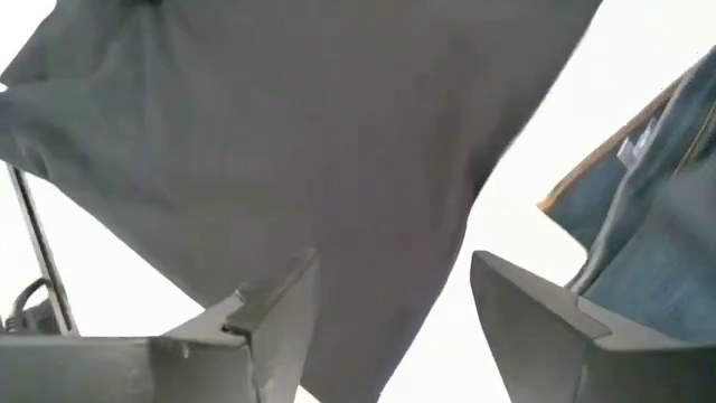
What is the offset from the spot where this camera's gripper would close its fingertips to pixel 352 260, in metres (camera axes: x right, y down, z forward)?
(-0.015, 0.016, 0.108)

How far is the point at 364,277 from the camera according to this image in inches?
8.39

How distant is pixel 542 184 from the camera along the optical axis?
0.189 m

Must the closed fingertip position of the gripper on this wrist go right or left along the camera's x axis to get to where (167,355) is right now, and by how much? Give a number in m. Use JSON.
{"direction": "left", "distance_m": 0.030}

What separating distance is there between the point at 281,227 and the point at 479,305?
0.160 metres

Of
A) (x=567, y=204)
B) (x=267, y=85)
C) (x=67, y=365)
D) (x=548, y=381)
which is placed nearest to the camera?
(x=67, y=365)

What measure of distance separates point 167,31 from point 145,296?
20.1cm

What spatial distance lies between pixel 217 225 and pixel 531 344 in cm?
21.6

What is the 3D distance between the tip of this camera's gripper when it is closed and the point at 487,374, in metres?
0.115

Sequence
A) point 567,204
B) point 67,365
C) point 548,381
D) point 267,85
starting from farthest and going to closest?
point 267,85 → point 567,204 → point 548,381 → point 67,365

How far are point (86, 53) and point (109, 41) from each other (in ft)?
0.069

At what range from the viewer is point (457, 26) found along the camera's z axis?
0.214m

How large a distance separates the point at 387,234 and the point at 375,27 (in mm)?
131

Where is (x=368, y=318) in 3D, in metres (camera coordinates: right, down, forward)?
(0.005, 0.067, 0.209)

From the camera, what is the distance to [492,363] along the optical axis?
0.602ft

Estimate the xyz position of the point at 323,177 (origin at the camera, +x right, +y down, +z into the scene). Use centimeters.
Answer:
(-2.3, -1.6, 23.0)

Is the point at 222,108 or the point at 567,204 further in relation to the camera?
the point at 222,108

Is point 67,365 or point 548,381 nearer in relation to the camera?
point 67,365

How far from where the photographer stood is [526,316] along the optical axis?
0.249ft

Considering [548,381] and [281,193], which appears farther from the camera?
[281,193]

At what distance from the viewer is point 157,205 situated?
25.5 centimetres

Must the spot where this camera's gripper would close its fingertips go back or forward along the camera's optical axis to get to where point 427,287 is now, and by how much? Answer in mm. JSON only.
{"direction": "forward", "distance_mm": 92}

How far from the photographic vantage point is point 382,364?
20.3 centimetres

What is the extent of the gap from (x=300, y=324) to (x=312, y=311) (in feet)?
0.048

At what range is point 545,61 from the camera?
0.649 ft

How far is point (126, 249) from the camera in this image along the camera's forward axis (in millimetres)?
283

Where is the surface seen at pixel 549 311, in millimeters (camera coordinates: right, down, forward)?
(36, 21, 68)
